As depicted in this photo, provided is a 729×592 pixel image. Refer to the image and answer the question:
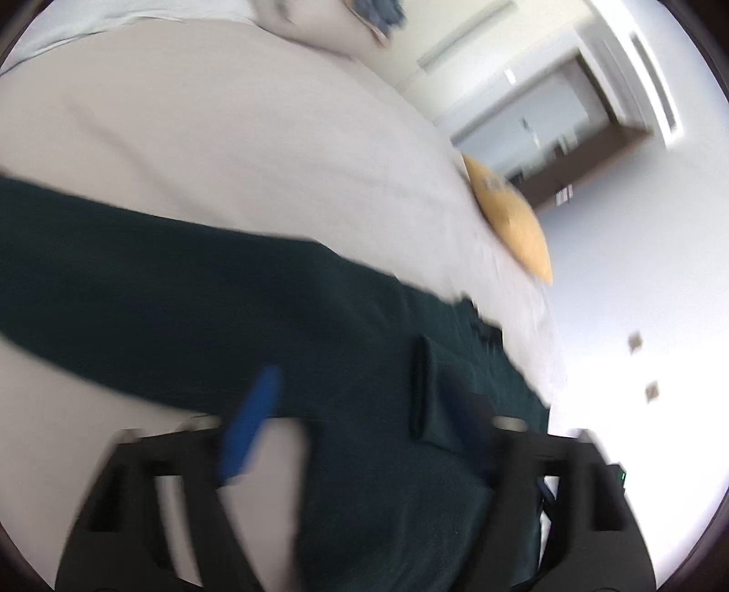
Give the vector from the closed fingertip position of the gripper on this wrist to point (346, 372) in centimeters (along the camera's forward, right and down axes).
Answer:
(9.3, -0.6, 2.5)

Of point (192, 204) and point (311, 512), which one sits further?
point (192, 204)

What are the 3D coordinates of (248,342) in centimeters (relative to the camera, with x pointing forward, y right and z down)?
(18.5, -7.3, 3.1)

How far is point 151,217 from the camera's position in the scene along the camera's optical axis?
17.2cm

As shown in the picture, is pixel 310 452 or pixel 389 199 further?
pixel 389 199

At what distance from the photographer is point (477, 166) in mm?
929

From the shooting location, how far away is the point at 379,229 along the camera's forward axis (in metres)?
0.397

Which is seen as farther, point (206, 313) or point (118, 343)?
point (206, 313)

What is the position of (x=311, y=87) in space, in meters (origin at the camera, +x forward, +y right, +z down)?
(0.500, -0.094, -0.467)

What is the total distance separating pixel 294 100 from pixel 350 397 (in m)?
0.495

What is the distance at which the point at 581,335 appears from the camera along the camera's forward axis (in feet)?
4.613

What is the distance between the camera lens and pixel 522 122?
7.775 ft

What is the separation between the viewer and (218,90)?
0.985ft

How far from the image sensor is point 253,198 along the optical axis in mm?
266

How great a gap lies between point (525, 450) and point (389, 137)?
2.404 ft

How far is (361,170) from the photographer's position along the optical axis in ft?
1.468

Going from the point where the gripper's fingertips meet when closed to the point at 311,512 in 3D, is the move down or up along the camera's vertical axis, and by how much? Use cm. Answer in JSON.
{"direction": "down", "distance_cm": 11.5}

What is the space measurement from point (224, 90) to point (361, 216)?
29.3 cm

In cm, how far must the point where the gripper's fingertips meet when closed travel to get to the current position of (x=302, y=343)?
9.0

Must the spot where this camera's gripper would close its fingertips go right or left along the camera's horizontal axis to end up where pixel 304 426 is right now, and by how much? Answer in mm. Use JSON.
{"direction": "left", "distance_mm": 36}

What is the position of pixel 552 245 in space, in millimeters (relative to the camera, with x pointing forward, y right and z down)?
(1797, 1550, -406)

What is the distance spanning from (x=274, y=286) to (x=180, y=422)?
0.124m

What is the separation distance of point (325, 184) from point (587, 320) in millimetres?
1915

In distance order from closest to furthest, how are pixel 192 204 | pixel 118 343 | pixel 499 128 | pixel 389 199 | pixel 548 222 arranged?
pixel 118 343, pixel 192 204, pixel 389 199, pixel 548 222, pixel 499 128

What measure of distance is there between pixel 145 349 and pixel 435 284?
0.391 metres

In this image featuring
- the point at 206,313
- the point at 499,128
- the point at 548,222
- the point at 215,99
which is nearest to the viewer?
the point at 206,313

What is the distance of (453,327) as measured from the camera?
37.2 cm
